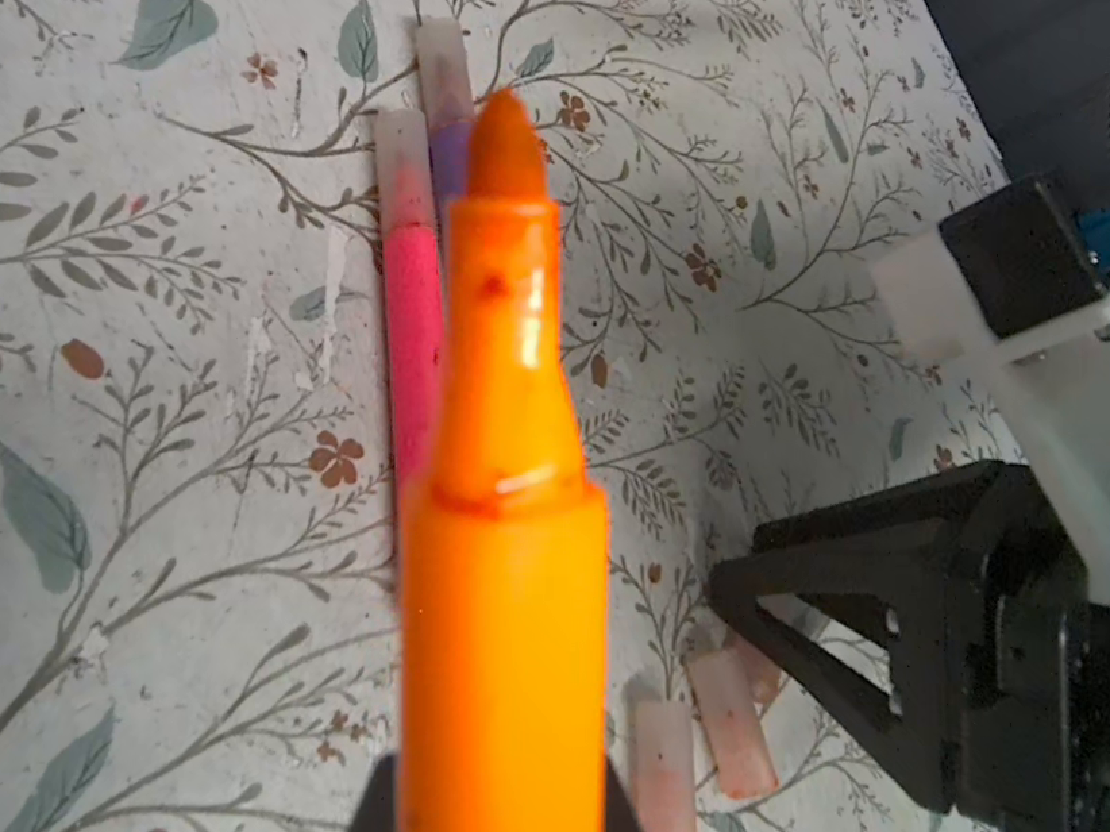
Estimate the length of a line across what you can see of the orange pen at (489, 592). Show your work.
Physical size ≈ 1.4 cm
Edge pixels: (402, 592), (608, 594)
Apparent size = sqrt((608 - 402)^2 + (594 - 592)^2) = 206 px
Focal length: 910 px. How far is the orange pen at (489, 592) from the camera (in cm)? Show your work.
Distance = focal length * physical size / apparent size = 910 * 1.4 / 206 = 6.2 cm
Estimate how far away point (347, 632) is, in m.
0.210
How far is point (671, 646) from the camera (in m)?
0.271
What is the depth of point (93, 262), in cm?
20.3
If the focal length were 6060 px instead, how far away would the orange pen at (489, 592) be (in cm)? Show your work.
Distance = focal length * physical size / apparent size = 6060 * 1.4 / 206 = 41.2 cm
